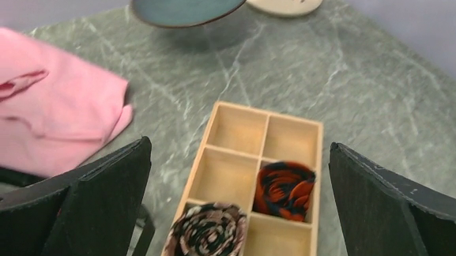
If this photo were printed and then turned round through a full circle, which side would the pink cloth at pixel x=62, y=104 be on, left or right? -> left
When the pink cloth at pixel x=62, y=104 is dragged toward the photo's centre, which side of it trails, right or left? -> left
